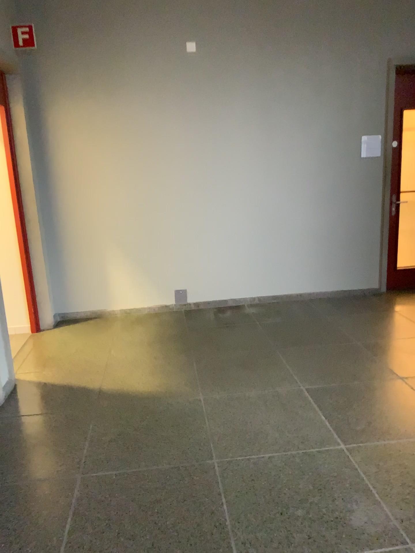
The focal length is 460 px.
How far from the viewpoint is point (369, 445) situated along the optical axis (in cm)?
240

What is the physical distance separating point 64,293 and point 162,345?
145cm

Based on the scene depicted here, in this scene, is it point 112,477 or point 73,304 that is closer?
point 112,477

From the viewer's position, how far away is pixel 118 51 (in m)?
4.37

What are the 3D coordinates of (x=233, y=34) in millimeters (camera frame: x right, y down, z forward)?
(263, -2307, 4469)

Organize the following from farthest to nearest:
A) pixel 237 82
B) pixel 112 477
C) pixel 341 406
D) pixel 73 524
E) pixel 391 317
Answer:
pixel 237 82 → pixel 391 317 → pixel 341 406 → pixel 112 477 → pixel 73 524

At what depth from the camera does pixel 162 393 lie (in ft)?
10.2

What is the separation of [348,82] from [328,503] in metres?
4.12

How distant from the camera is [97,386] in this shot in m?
3.23

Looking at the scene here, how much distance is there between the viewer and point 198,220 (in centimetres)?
481

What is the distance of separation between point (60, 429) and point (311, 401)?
1.53 m

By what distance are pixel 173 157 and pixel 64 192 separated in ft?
3.74

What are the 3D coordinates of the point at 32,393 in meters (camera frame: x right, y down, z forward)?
(-1.20, 0.85, 3.15)

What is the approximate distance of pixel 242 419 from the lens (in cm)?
273

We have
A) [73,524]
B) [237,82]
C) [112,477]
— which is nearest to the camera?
[73,524]

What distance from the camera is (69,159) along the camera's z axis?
4523 mm

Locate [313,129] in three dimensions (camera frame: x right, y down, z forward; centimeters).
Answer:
(111, -146, 475)

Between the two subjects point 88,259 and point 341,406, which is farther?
point 88,259

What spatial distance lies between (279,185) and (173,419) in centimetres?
290

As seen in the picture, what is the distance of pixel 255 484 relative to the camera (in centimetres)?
216

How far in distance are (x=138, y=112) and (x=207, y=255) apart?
62.9 inches

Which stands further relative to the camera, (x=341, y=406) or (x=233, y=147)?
(x=233, y=147)

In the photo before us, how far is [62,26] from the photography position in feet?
14.0
